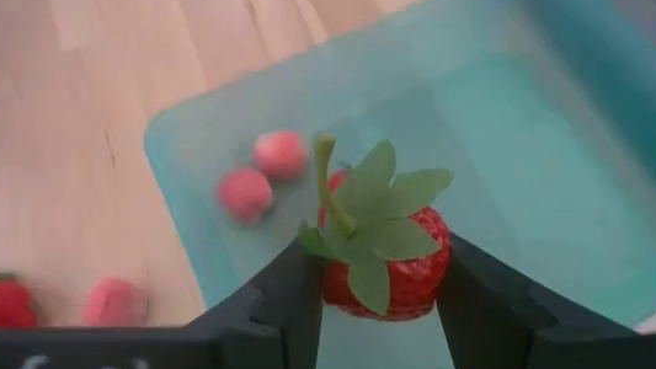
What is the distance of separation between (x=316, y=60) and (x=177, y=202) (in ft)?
0.46

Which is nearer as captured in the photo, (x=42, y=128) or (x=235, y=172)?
(x=235, y=172)

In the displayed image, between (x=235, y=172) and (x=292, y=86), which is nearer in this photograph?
(x=235, y=172)

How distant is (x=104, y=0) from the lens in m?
0.32

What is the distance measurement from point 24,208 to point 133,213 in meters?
0.07

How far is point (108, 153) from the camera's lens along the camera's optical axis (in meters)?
0.27

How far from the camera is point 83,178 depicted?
0.26m

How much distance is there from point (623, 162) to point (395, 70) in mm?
164

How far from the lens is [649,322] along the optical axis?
21.6cm

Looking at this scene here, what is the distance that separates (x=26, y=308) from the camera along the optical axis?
0.21 metres

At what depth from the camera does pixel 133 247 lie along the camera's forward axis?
0.24m

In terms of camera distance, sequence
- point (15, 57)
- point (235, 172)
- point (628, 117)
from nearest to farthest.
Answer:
point (235, 172), point (628, 117), point (15, 57)

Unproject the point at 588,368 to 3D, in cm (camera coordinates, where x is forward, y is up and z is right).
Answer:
(4.5, -2.1, 3.1)

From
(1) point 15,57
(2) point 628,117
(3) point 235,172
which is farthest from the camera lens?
(1) point 15,57

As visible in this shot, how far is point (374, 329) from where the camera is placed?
220 millimetres

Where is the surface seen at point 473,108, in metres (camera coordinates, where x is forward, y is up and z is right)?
(0.274, 0.052, 0.101)

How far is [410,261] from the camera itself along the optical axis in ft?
0.28

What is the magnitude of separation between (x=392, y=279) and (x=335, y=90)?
215 mm

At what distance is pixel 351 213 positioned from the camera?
95 mm

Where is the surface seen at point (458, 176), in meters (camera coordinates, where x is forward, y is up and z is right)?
(0.255, 0.005, 0.084)

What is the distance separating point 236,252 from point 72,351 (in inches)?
8.18

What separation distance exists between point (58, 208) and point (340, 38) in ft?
0.73

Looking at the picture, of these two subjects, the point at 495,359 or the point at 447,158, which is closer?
the point at 495,359
